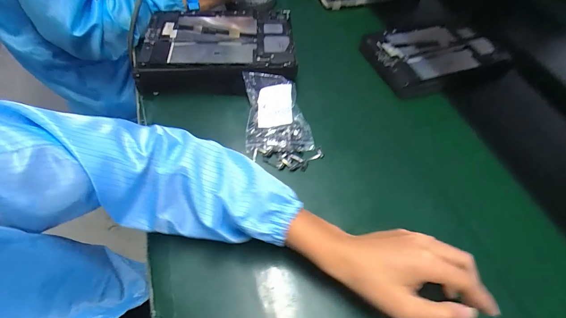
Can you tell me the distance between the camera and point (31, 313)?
0.265 meters

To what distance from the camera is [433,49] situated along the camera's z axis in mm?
566

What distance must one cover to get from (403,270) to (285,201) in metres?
0.128

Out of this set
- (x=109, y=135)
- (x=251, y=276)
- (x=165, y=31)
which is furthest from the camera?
(x=165, y=31)

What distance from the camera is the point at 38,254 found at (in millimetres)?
266

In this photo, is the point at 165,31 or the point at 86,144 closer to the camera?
the point at 86,144

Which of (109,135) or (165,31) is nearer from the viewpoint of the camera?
(109,135)

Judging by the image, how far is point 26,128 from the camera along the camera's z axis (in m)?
0.250

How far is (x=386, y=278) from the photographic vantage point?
0.276 m

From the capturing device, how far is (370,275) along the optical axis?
0.281 metres

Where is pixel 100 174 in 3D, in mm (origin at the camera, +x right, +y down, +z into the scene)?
(-163, 14, 273)

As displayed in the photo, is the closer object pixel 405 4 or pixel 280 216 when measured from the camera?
pixel 280 216

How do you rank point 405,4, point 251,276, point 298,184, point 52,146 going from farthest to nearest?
point 405,4
point 298,184
point 251,276
point 52,146

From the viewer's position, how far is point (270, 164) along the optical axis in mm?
430

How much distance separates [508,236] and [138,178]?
0.437 meters

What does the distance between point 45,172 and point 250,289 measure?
222 mm

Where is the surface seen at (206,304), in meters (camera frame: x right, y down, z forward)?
(-0.081, 0.155, 0.325)

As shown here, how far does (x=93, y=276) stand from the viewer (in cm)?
35.1

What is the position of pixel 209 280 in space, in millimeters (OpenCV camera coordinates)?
(-82, 136, 343)

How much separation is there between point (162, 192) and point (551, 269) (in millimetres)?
444

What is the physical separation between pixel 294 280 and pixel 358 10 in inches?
24.20

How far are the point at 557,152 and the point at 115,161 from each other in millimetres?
851

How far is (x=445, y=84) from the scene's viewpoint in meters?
0.531
